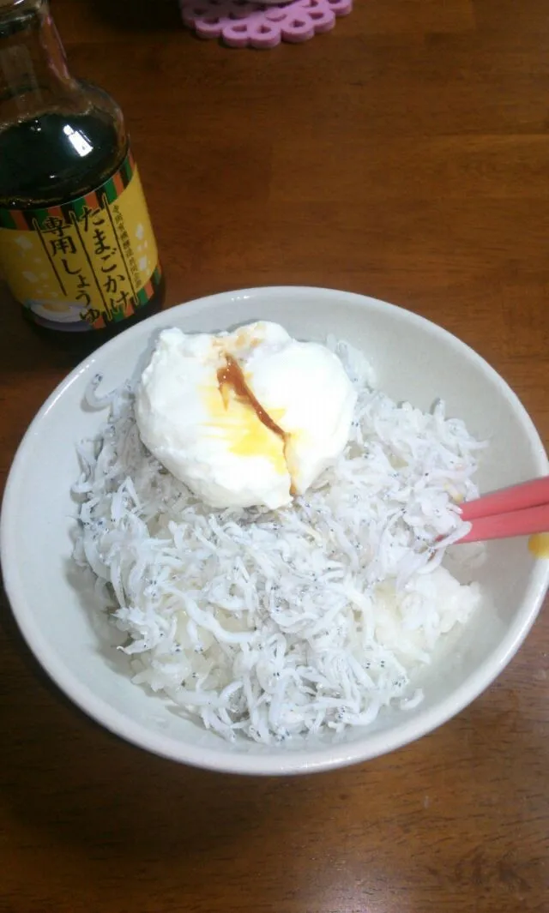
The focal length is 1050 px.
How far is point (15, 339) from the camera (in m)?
0.41
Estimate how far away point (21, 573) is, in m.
0.31
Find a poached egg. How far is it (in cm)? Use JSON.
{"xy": [244, 412], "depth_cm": 32.1}
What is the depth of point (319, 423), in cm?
32.3
